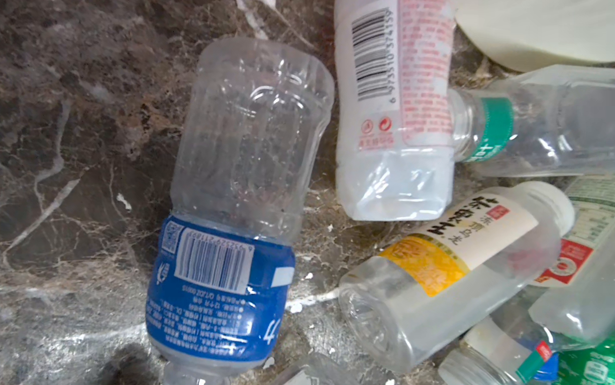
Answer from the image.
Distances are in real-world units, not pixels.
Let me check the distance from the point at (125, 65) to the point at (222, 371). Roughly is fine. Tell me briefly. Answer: Looks like 14 cm.
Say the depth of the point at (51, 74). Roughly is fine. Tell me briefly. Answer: Estimated at 14 cm.
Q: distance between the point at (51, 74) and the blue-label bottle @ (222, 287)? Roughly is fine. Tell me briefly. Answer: 12 cm
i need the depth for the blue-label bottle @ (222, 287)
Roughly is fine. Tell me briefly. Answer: 12 cm.
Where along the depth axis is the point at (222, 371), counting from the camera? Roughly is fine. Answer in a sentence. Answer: That's 13 cm.
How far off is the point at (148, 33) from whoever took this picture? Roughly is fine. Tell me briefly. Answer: Roughly 16 cm from the viewpoint.
